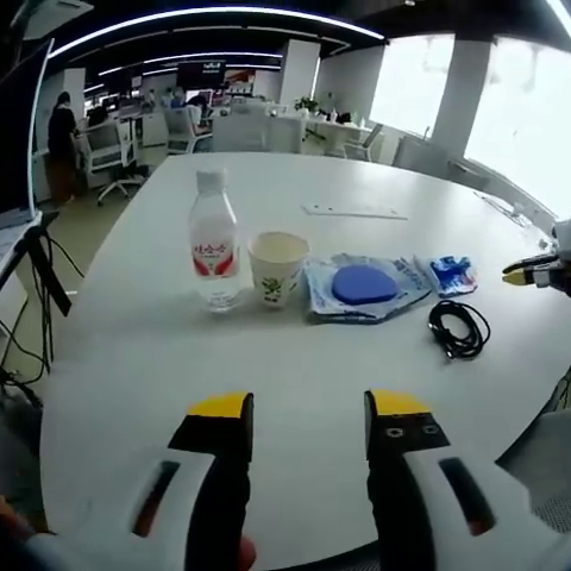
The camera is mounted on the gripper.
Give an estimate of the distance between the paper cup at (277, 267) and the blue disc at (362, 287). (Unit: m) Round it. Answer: Approximately 0.14 m
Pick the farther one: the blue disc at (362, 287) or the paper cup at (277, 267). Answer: The blue disc
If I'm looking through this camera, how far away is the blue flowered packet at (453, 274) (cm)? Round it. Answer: Approximately 43 cm
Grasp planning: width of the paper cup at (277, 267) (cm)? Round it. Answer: Approximately 6 cm
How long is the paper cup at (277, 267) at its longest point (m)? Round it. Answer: Approximately 0.10 m
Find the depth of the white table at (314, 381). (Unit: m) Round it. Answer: Approximately 0.26 m
